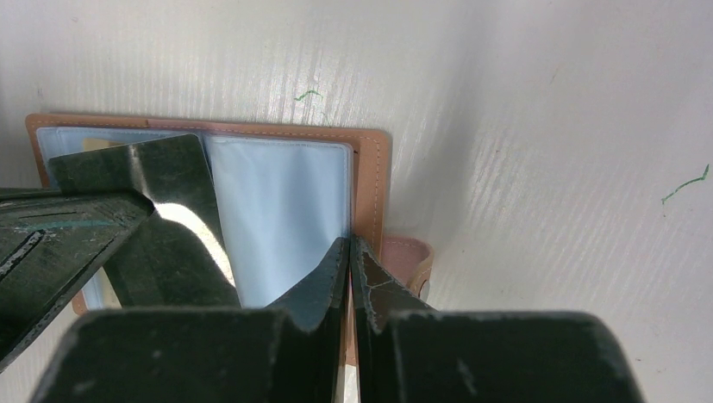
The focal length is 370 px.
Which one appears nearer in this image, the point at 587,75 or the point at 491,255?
the point at 587,75

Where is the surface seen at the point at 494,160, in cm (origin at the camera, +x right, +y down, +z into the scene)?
(5.0, -1.5, 13.5)

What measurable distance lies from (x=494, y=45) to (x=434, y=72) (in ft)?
0.068

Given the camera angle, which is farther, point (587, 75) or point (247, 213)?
point (247, 213)

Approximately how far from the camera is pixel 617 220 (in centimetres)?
13.3

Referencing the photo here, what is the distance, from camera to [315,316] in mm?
73

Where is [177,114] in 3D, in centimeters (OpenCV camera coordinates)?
(-7.4, -3.6, 15.2)

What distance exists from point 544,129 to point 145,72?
154mm

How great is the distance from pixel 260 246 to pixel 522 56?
0.120 metres

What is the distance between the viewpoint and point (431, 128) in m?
0.135

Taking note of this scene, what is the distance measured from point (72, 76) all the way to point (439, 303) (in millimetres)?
183

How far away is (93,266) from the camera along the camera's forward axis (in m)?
0.145

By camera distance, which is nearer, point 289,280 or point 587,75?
point 587,75

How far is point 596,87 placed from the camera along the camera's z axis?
12.2cm

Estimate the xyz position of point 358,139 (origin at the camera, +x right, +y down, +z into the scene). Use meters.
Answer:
(0.001, -0.023, 0.140)

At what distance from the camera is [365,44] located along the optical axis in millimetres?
131

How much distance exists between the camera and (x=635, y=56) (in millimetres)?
117

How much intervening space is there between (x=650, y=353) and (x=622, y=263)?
41 mm

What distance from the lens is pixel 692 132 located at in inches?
4.75

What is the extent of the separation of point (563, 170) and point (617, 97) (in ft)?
0.092

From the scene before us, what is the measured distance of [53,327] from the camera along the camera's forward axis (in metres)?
0.202
